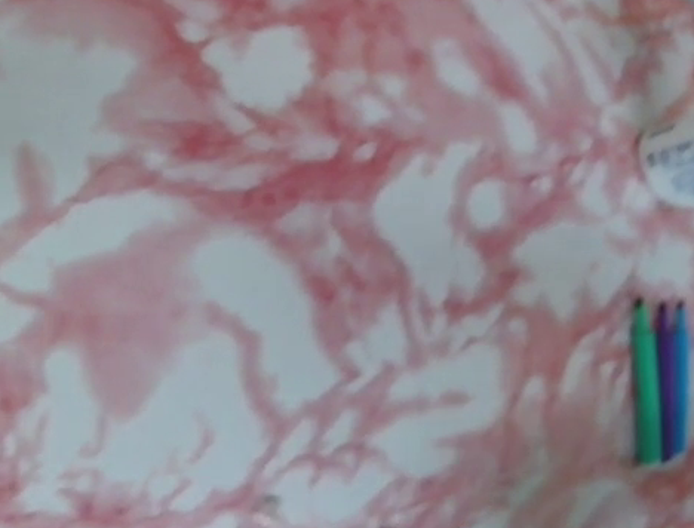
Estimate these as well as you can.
Do you think pixel (369, 389) or pixel (579, 178) is closer to the camera?

pixel (369, 389)

Which of pixel (375, 3) or pixel (25, 414) is the shorter distance from the camera?

pixel (25, 414)

Is distance camera to pixel (101, 261) smaller than 0.13 m? Answer yes or no.

No

I want to know how far pixel (358, 217) is from the camera. [m] Leave out the unit.

0.272

Say whether pixel (39, 470) is located less than 0.4 m from the camera that shot this. Answer yes or no.

Yes

Please give distance of pixel (358, 217) from pixel (369, 389). [m] Leave out the unit.

0.074

